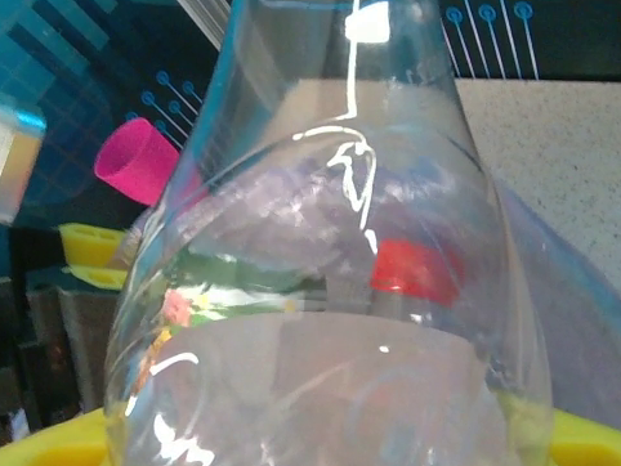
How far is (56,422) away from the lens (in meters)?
0.200

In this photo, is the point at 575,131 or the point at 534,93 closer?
the point at 575,131

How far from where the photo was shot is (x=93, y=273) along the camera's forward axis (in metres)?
0.205

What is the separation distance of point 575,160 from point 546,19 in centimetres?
13.7

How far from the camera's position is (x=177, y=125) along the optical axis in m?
0.735

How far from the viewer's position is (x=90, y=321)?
19.1 centimetres

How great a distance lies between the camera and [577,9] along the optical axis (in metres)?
0.446

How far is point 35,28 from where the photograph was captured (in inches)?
22.81

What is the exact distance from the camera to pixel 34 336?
7.49 inches

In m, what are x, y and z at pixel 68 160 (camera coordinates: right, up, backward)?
(-0.304, 0.092, -0.636)

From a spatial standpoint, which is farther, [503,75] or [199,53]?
[199,53]

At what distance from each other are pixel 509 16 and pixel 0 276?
491 millimetres

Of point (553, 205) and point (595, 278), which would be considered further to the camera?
point (553, 205)

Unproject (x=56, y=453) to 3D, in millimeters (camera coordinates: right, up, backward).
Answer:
(-36, -31, -71)

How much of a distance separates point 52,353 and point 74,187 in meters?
0.512

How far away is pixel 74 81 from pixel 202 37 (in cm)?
20.2

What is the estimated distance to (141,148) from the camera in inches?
23.31
